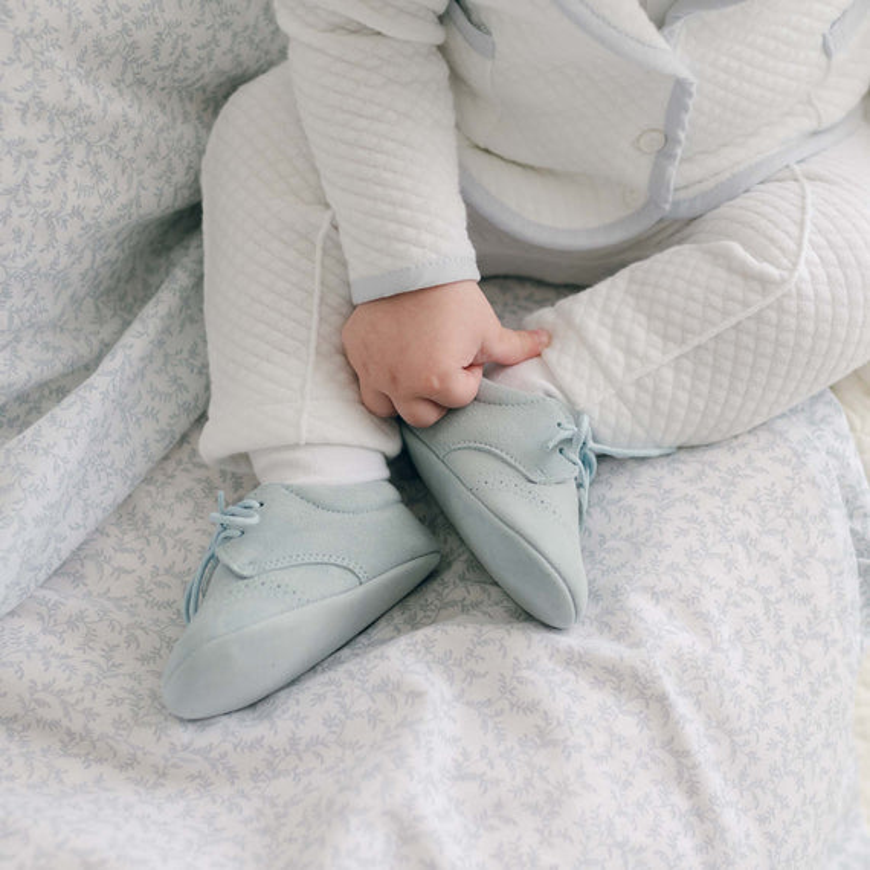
**How far does the camera sit from the shoe sole near (x=283, y=644) (millimetres)?**
476

**100mm wide hole, the pale blue suede shoe near (x=289, y=588) pass or not
True or false?**
True.

**Roughly how far is the shoe sole near (x=283, y=644) from the pale blue suede shoe near (x=289, y=588) in the actual scene (millimetres)?**
19

**Estimate the camera's range to the pale blue suede shoe near (x=289, y=588). [millimetres]**
481

**Tell me the actual length of the shoe sole near (x=283, y=644). [millimetres]**
101

